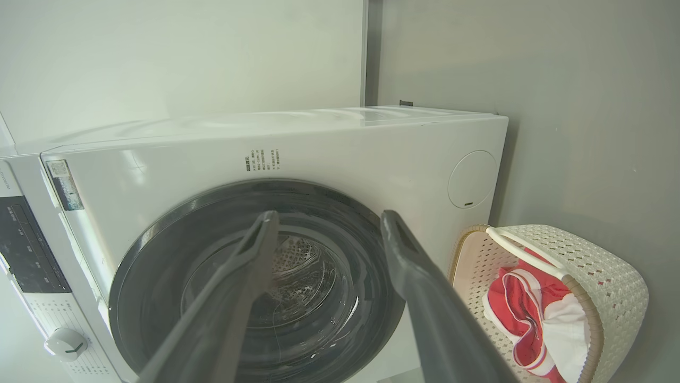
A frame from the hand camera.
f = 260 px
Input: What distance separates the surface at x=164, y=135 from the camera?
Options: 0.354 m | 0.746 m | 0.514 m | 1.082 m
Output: 0.354 m
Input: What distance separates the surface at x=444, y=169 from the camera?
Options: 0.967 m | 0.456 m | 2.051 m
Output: 0.456 m
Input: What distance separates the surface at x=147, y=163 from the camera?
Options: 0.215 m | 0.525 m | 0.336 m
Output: 0.336 m
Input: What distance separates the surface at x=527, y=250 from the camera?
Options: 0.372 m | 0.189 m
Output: 0.372 m
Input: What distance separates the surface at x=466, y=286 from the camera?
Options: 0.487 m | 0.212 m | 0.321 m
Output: 0.487 m
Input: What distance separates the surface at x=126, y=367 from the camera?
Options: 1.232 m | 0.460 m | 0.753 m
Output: 0.460 m
